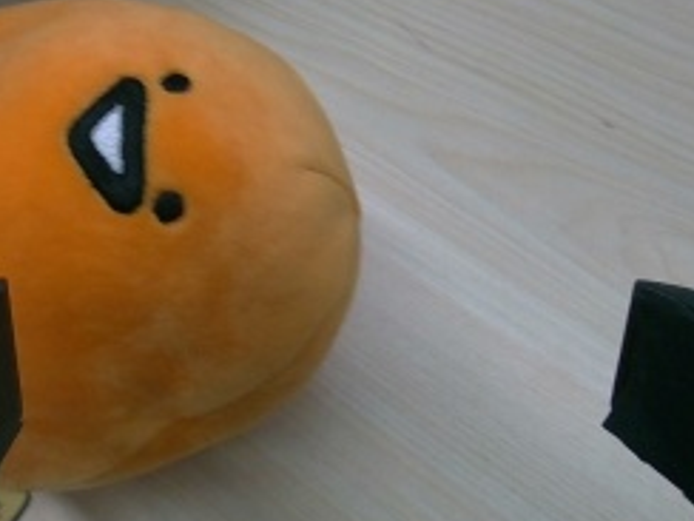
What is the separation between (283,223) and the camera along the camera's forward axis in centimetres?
12.7

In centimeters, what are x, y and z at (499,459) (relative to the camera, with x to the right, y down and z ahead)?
(4.6, 6.2, 20.0)

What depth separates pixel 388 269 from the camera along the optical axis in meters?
0.228

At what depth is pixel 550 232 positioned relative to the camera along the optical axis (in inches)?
9.54

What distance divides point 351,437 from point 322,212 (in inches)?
3.64

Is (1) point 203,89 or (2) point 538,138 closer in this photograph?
(1) point 203,89

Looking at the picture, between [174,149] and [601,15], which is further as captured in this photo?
[601,15]

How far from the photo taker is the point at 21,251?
0.112 meters

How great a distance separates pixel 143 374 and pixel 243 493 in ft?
0.249

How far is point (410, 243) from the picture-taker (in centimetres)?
23.4

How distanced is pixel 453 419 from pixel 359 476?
0.036m

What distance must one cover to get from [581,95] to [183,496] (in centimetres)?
22.6

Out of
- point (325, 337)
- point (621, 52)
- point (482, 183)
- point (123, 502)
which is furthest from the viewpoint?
point (621, 52)

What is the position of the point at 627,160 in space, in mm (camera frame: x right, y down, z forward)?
(110, -40, 263)

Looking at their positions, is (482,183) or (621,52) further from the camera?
(621,52)

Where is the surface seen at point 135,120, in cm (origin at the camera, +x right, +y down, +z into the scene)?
(-4.2, -2.7, 11.7)

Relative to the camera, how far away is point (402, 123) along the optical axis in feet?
0.858

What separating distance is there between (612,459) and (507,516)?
0.039 metres

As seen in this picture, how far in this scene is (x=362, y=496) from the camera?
19.0 cm

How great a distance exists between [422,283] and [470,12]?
14.7cm

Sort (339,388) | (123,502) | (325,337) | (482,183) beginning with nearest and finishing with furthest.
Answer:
1. (325,337)
2. (123,502)
3. (339,388)
4. (482,183)

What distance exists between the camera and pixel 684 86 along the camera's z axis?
0.938 ft

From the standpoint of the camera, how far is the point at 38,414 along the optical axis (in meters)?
0.123
